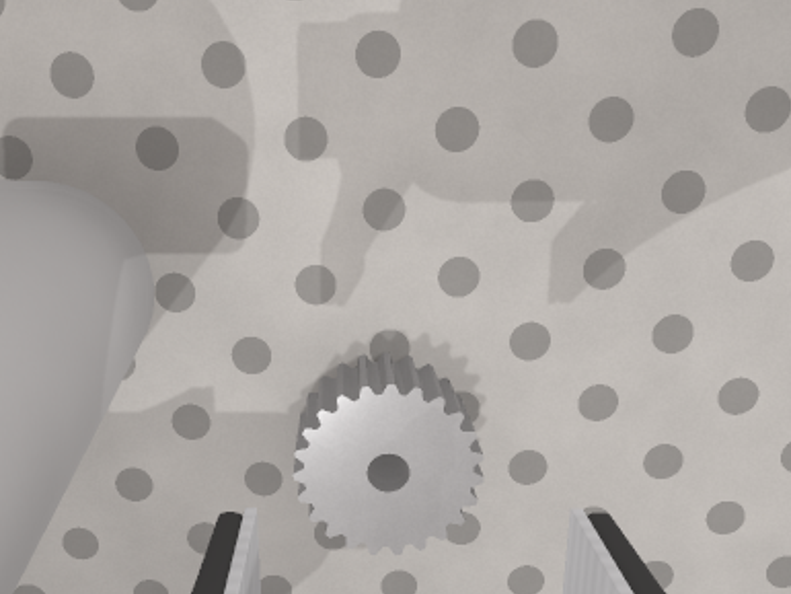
| offset to pixel (13, 42), gripper frame | 3.5 inches to the left, then 3.2 inches up, then 3.2 inches forward. |
| pixel (672, 239) lateral offset from jaws | 2.8 inches to the right. |
| pixel (615, 58) or the gear at (387, 426) nearest fingertips | The gear at (387, 426). |
| Fingers up or down in cam image for pixel (672, 239) | Up. |
| forward TCP travel left to pixel (672, 239) | 3.2 inches. |
